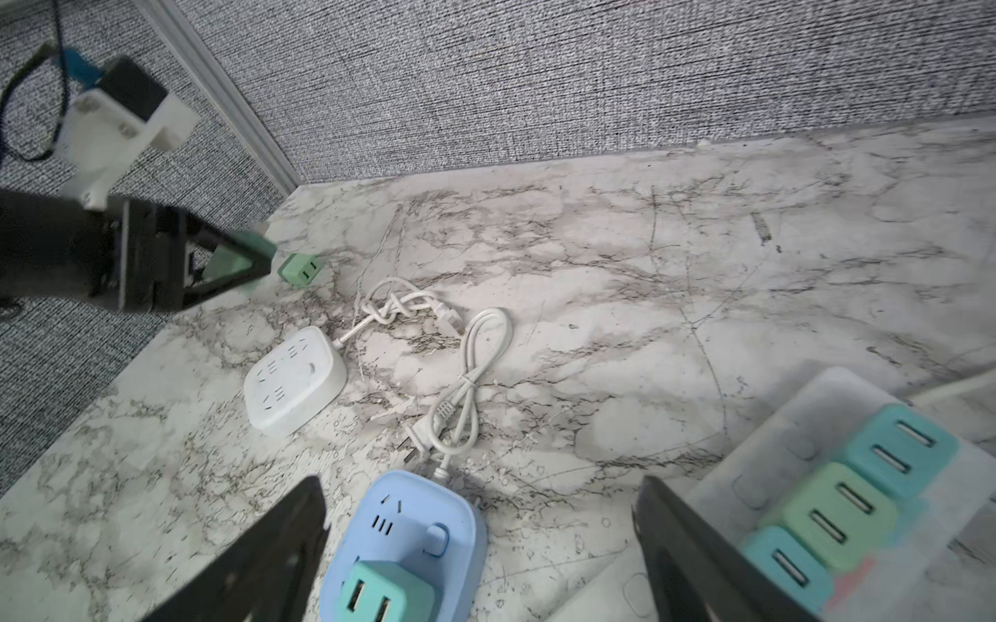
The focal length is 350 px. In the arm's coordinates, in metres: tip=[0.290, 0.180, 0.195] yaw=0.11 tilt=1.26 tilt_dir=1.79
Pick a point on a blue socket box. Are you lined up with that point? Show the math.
Blue socket box: at (410, 523)
Going straight down, the gripper lands at: (576, 597)
Offset right in the picture ≈ -0.106 m
Offset up in the picture ≈ 0.037 m
Picture right, in the arm's axes = (cos(yaw), sin(yaw)) = (cos(0.11), sin(0.11)) = (0.994, 0.110)
Picture up, in the arm's axes = (-sin(yaw), cos(yaw)) = (-0.110, 0.994)
Move = offset right × picture right + offset up × picture up = -0.106 × (0.994, 0.110) + 0.037 × (-0.110, 0.994) = (-0.109, 0.025) m
Goal = tip + move = (0.290, 0.180) + (-0.109, 0.025) = (0.181, 0.205) m
Distance to move = √((-0.109)² + 0.025²) = 0.112 m
Lined up (within 0.02 m)? 0.112 ≥ 0.02, so no
